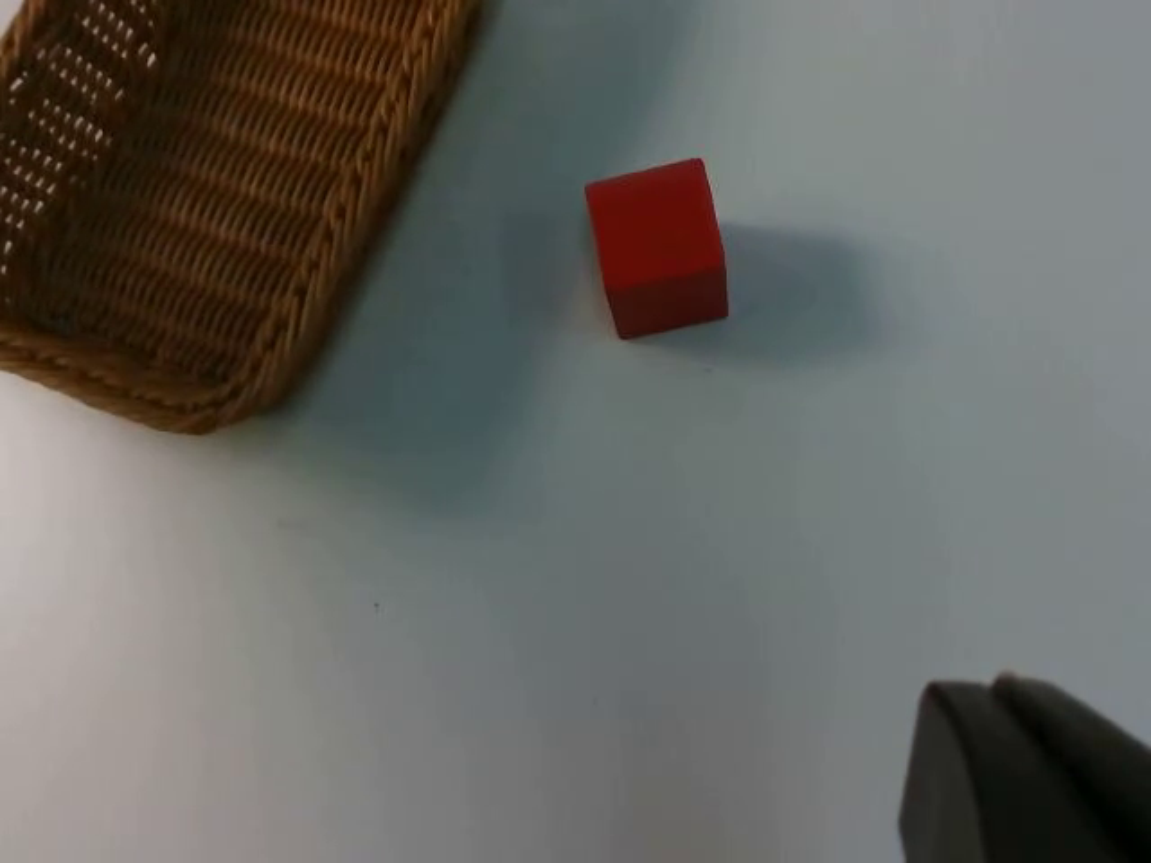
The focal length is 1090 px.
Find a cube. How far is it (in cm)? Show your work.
Location: (653, 216)
Edge pixels: (642, 171), (677, 328)
Size in pixels = √((677 − 642)² + (328 − 171)²) = 161 px
Actual size ≈ 6.6 cm
Distance = focal length × actual size / size in pixels = 1090 × 6.6 / 161 = 44.7 cm
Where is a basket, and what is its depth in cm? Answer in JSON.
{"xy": [209, 153], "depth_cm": 52.4}
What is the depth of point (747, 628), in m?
0.425
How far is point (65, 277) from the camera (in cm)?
51.4
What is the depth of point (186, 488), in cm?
48.0
